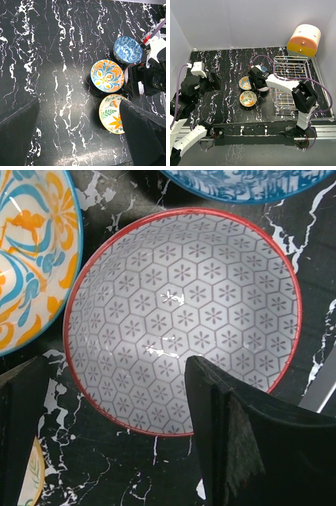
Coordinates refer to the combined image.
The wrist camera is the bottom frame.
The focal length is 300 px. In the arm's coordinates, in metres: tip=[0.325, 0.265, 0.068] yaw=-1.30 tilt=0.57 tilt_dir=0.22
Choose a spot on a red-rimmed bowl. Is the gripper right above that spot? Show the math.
Red-rimmed bowl: at (181, 321)
Spot straight below the gripper: (116, 337)
Error right in the picture ≈ 0.041 m
Error up in the picture ≈ 0.007 m
Picture right, in the arm's axes = (cos(yaw), sin(yaw)) = (cos(-1.30), sin(-1.30)) = (0.267, -0.964)
Picture up, in the arm's axes = (-sin(yaw), cos(yaw)) = (0.964, 0.267)
Move = error right × picture right + error up × picture up = 0.041 × (0.267, -0.964) + 0.007 × (0.964, 0.267) = (0.018, -0.038) m
Target = tip + move = (0.325, 0.265) + (0.018, -0.038) = (0.343, 0.227) m
Length of the move = √(0.018² + (-0.038)²) = 0.042 m
Lined up (within 0.02 m)? 0.042 ≥ 0.02, so no
